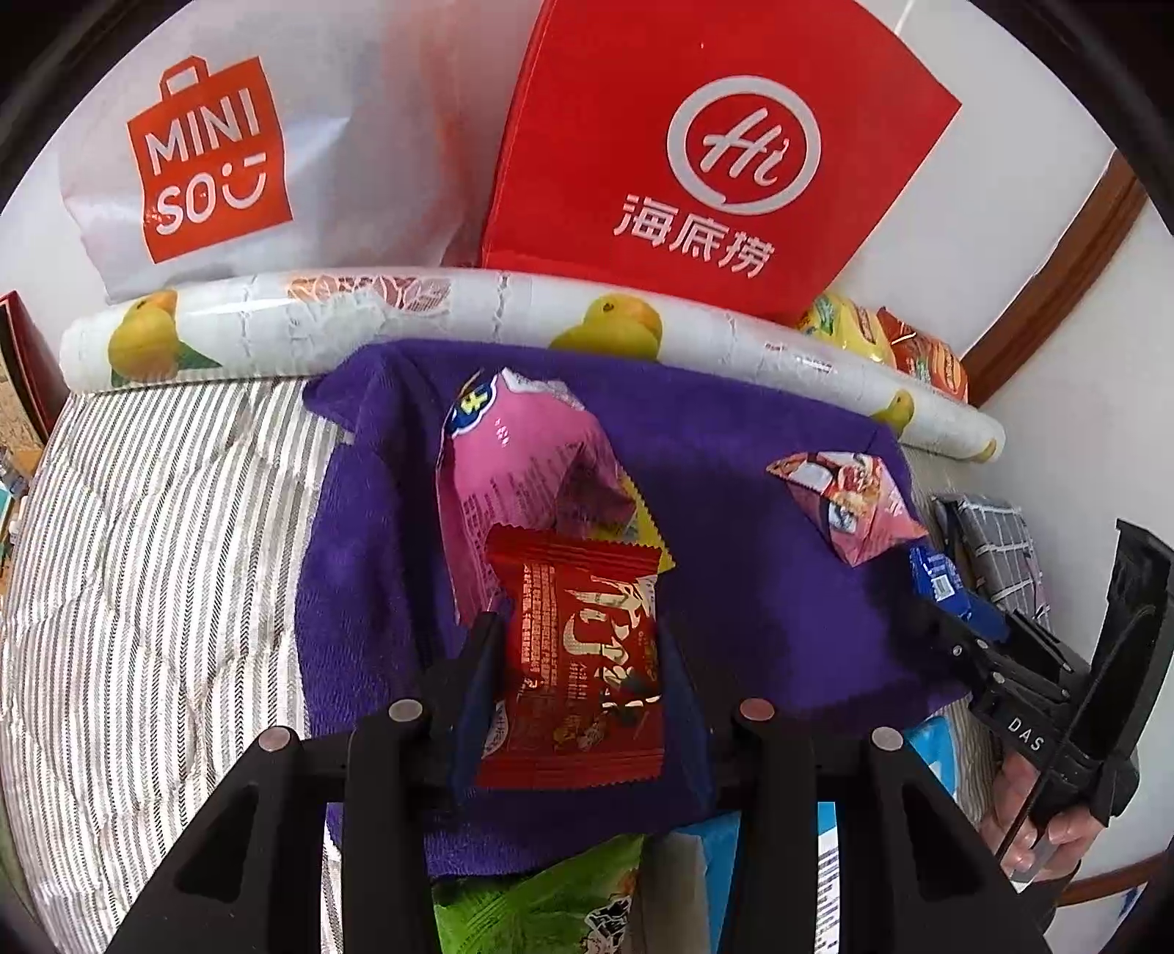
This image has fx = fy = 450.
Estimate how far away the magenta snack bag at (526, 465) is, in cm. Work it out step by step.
Real span ≈ 6.5 cm
Edge pixels: (440, 521), (597, 420)
Apparent span = sqrt((597 - 440)^2 + (521 - 420)^2) = 187 px
Depth = focal length * real span / apparent span = 450 * 6.5 / 187 = 15.6 cm
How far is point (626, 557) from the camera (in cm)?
12.7
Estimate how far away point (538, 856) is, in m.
0.10
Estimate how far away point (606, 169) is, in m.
0.18
